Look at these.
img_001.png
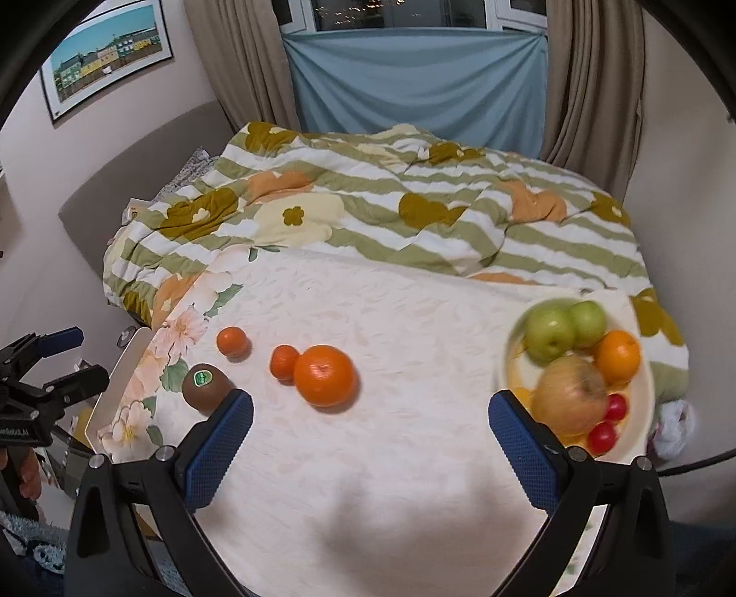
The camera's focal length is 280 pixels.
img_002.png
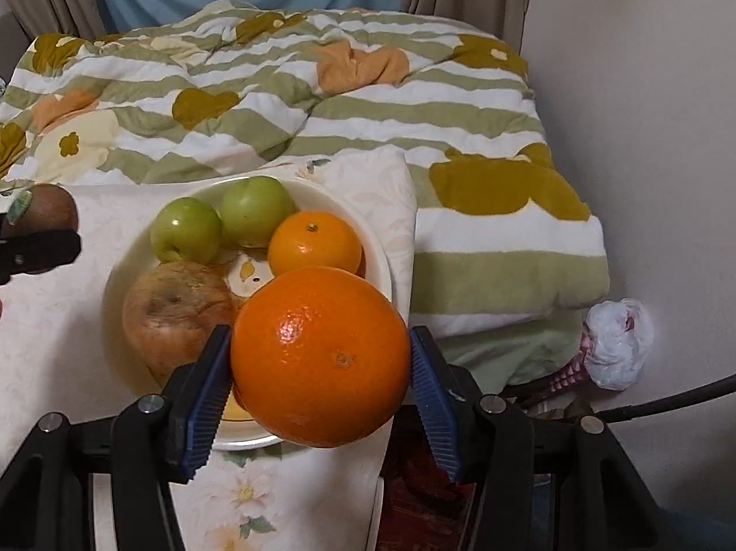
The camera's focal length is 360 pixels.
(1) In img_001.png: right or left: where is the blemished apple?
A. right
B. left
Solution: A
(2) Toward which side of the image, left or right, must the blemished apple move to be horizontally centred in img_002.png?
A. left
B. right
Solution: B
